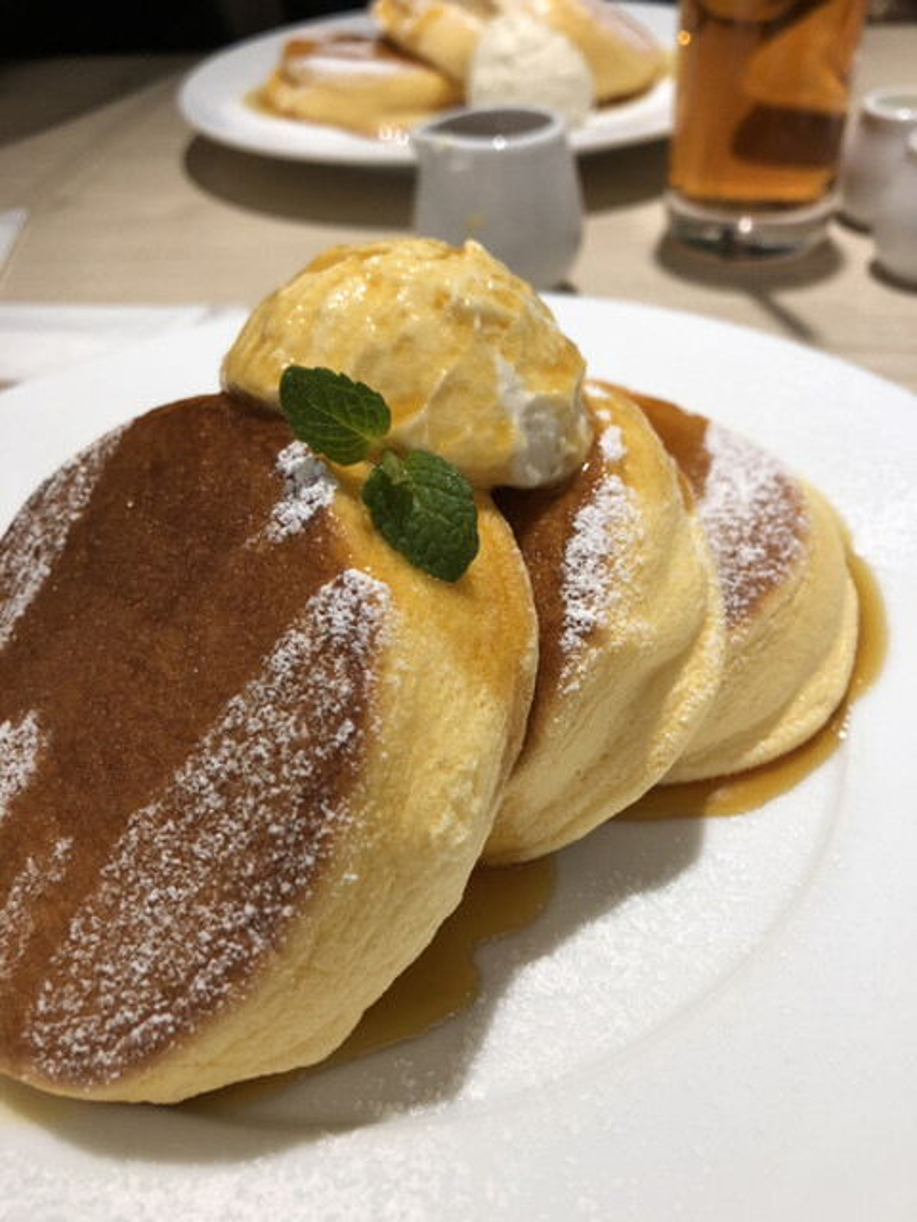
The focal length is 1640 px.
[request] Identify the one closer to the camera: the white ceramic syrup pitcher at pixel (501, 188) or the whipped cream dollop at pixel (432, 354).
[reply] the whipped cream dollop
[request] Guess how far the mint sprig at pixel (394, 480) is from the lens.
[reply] approximately 0.291m
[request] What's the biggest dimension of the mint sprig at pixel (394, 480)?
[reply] approximately 0.047m
